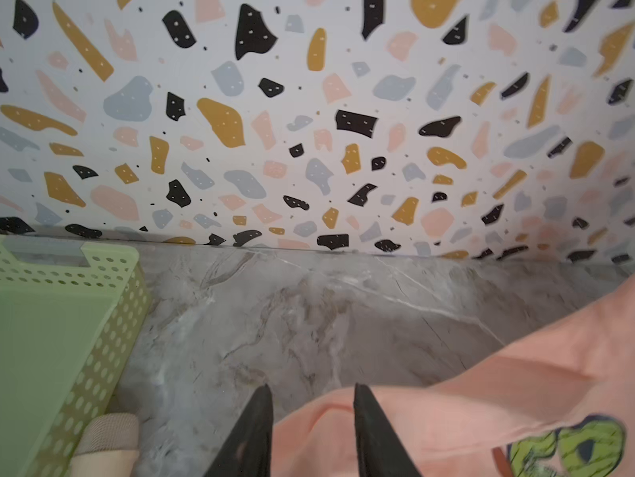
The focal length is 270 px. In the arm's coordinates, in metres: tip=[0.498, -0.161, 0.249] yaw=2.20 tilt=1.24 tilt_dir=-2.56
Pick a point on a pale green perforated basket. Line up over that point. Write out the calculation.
Pale green perforated basket: at (21, 330)
Going straight down, the gripper lands: below the image
Error right in the image ≈ -0.313 m
Error up in the image ≈ 0.131 m
Image right, in the arm's axes = (cos(yaw), sin(yaw)) = (cos(2.20), sin(2.20)) = (-0.589, 0.808)
Image up, in the arm's axes = (-sin(yaw), cos(yaw)) = (-0.808, -0.589)
Move = error right × image right + error up × image up = -0.313 × (-0.589, 0.808) + 0.131 × (-0.808, -0.589) = (0.079, -0.330) m
Goal = tip + move = (0.498, -0.161) + (0.079, -0.330) = (0.577, -0.491) m
Length of the move = √(0.079² + (-0.330)²) = 0.339 m
Already lined up (within 0.02 m)? 0.339 ≥ 0.02, so no
